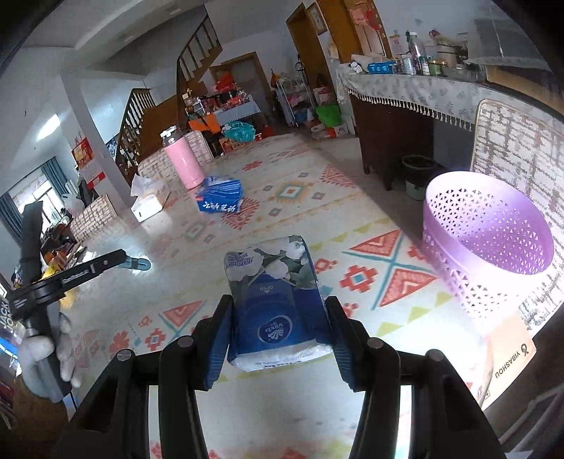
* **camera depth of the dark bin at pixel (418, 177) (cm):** 115.1
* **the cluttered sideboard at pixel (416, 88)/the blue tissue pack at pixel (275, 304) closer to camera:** blue tissue pack
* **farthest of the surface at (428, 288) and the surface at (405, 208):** surface at (405, 208)
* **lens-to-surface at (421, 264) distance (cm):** 18.3
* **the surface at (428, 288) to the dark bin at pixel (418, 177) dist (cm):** 134.4
